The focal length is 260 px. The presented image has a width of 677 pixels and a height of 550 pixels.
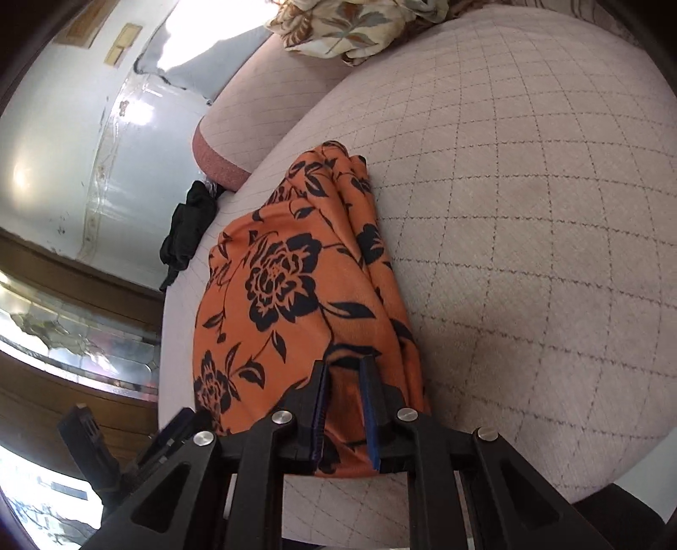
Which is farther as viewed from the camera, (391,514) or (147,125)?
(147,125)

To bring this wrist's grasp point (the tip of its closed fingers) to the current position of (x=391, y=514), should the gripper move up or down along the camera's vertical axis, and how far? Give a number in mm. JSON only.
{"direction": "down", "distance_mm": 113}

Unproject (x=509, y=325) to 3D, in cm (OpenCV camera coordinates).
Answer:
(10.2, 1.8, 13.6)

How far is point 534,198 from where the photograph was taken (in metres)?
0.138

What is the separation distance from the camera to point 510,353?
5.17 inches

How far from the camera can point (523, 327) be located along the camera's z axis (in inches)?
5.12

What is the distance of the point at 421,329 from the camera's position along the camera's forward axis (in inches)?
7.06

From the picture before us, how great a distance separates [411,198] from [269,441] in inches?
8.48

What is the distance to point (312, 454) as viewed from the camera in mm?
70

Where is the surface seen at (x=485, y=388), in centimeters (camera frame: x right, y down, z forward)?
(8.7, 5.6, 13.6)

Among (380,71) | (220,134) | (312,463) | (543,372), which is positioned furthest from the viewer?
(220,134)

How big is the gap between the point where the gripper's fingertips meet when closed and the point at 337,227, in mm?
87

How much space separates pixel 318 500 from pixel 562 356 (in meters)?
0.213

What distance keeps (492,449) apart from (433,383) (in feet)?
0.335

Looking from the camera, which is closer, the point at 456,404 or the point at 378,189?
the point at 456,404

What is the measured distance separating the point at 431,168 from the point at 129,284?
134.9 centimetres

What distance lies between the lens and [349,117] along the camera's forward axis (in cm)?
34.3

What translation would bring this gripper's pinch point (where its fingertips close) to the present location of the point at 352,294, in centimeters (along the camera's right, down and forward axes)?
(0.5, -3.8, 0.7)

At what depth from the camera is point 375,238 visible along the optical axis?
0.173 metres

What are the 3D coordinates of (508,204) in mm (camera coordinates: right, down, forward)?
(119, -65, 152)

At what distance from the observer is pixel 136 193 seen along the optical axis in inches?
28.56

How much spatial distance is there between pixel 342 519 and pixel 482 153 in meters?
0.322

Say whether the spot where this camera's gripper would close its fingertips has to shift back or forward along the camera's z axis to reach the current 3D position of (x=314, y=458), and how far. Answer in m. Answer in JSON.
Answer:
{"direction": "back", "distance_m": 0.060}

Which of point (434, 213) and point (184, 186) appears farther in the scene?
point (184, 186)

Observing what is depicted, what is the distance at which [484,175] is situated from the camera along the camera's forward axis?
0.170 m

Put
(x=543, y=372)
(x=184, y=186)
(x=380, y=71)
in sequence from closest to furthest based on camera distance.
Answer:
(x=543, y=372), (x=380, y=71), (x=184, y=186)

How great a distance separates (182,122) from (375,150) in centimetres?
70.3
